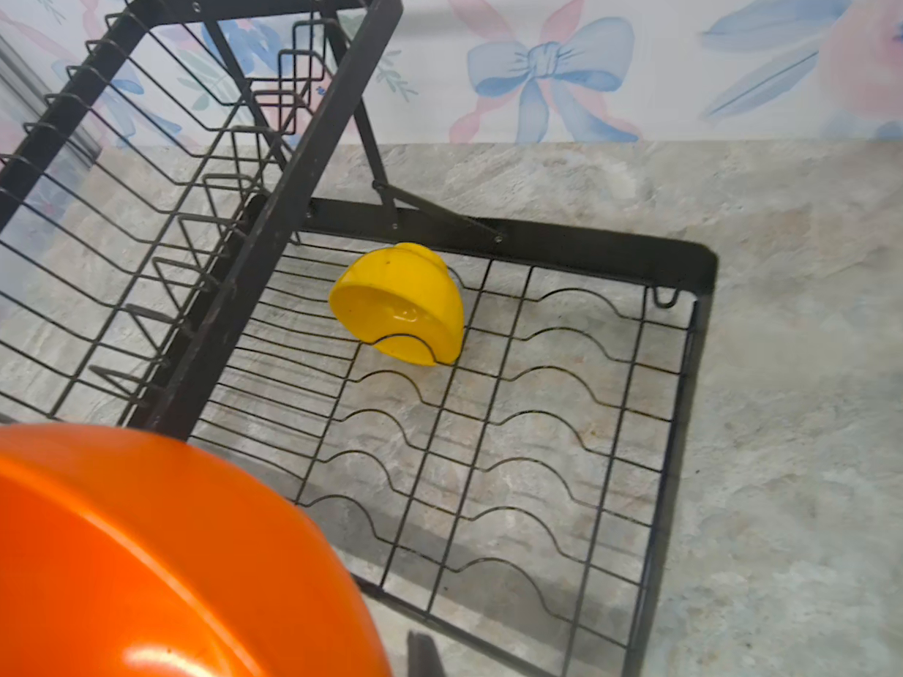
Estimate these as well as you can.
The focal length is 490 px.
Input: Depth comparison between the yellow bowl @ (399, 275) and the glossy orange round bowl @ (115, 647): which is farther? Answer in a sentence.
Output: Of the yellow bowl @ (399, 275) and the glossy orange round bowl @ (115, 647), the one sitting further away is the yellow bowl.
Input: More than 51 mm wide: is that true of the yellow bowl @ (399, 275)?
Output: yep
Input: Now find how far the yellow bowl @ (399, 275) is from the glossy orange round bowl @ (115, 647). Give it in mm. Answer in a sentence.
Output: The straight-line distance between the glossy orange round bowl @ (115, 647) and the yellow bowl @ (399, 275) is 272 mm.
